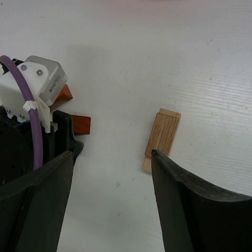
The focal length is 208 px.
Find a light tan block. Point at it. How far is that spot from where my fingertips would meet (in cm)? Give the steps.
Where the fingertips would meet: pixel (111, 154), depth ≈ 14.9 cm
Light tan block: pixel (163, 135), depth ≈ 27.1 cm
Forward = object depth - fingertip depth = 27.1 - 14.9 = 12.2 cm
Right of the fingertips ≈ 6.2 cm
Down from the fingertips ≈ -0.8 cm
Distance = √(forward² + right² + down²) = √(12.2² + 6.2² + (-0.8)²) = 13.7 cm
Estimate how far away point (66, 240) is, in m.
0.34
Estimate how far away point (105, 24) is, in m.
0.36
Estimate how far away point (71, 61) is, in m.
0.37
